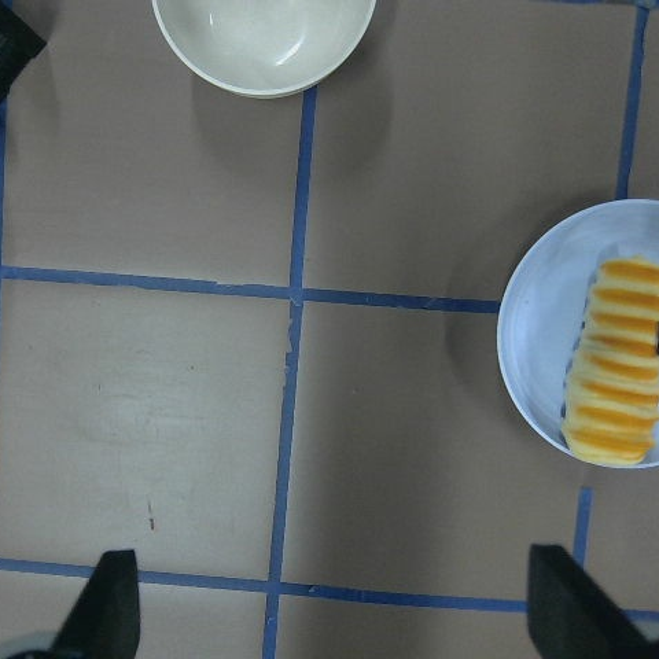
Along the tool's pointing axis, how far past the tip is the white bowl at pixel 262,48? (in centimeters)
34.2
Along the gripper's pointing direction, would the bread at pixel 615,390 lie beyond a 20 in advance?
No.
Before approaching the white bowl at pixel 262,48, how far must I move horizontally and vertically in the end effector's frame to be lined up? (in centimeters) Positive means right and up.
(-2.8, 23.1)
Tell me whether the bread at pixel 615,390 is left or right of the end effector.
right
